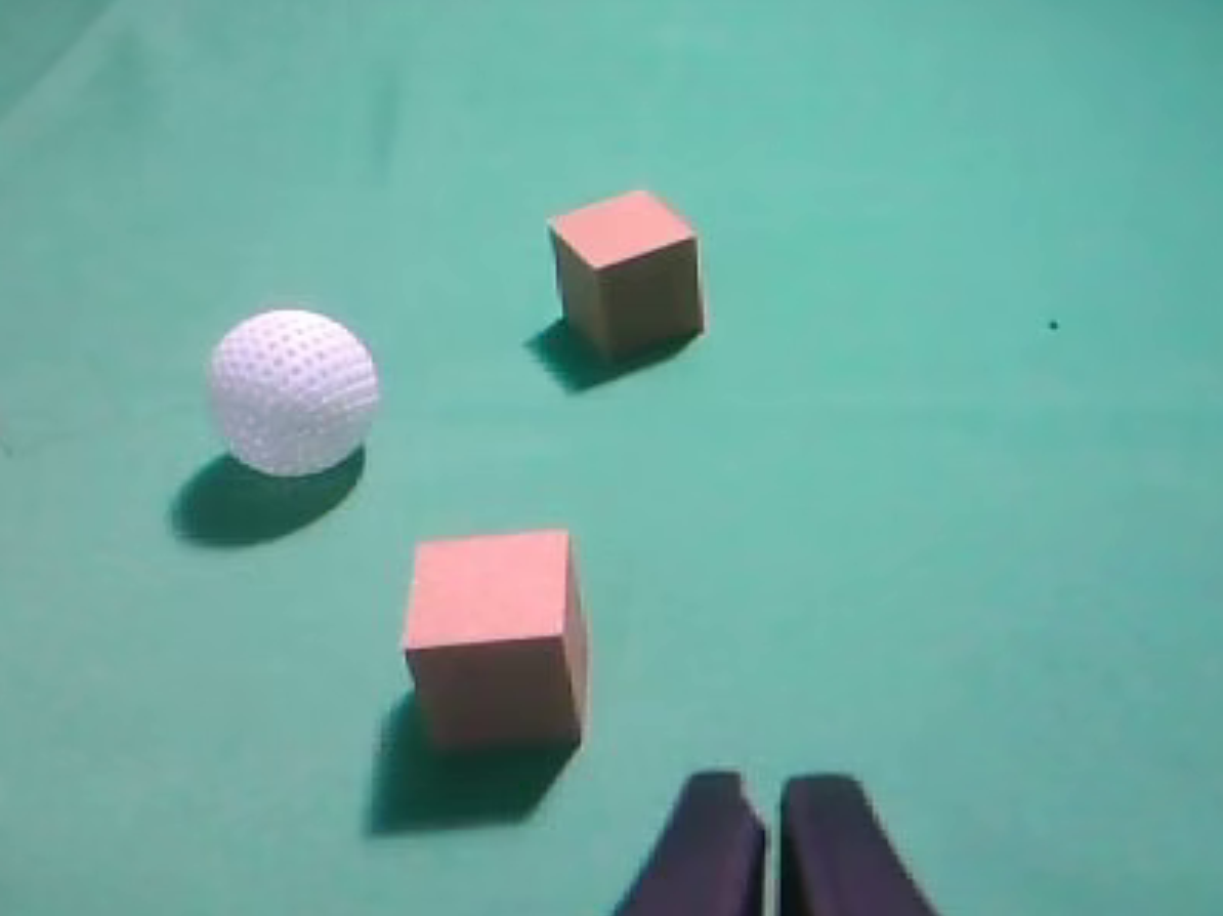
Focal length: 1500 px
1. Tell me if the ball at pixel (296, 391) is wider than 20 millimetres.
A: Yes B: No
A
